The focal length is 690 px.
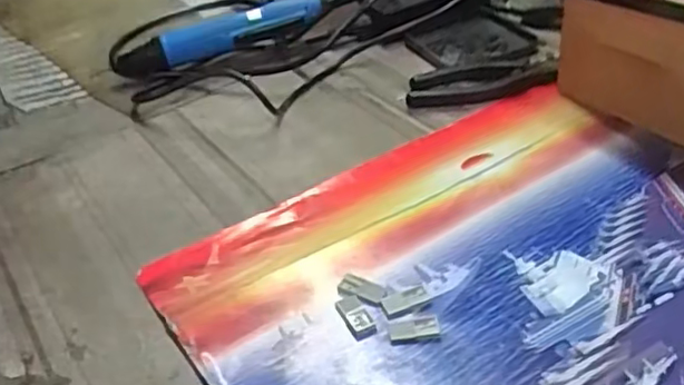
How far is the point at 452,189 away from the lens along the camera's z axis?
495mm

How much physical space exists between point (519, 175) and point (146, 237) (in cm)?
27.6

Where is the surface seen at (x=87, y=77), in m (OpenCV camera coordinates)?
(-0.263, -0.119, 0.710)

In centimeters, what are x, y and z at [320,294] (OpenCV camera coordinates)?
(-1.3, 6.3, 42.3)

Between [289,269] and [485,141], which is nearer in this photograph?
[289,269]

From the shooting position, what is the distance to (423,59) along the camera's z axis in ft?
2.283

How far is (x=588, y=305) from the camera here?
1.319ft

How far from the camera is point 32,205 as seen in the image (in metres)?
0.539

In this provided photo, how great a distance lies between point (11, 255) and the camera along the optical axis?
0.487 metres

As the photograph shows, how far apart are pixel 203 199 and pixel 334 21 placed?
27.1 cm

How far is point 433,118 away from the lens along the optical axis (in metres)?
0.586

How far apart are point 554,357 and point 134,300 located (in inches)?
10.07

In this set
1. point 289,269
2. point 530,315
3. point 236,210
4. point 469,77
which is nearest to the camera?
point 530,315

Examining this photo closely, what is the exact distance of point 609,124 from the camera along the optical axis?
55.7 cm

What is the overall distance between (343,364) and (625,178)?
254mm

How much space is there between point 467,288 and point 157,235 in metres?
0.223

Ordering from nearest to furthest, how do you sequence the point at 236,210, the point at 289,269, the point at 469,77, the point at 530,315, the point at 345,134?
1. the point at 530,315
2. the point at 289,269
3. the point at 236,210
4. the point at 345,134
5. the point at 469,77

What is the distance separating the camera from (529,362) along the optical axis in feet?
1.225

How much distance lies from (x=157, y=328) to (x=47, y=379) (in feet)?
0.216

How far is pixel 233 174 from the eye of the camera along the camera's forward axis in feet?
1.809

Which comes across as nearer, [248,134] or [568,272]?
[568,272]

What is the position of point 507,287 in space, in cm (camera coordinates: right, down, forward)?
(10.1, 5.8, 41.8)

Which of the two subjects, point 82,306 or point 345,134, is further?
point 345,134
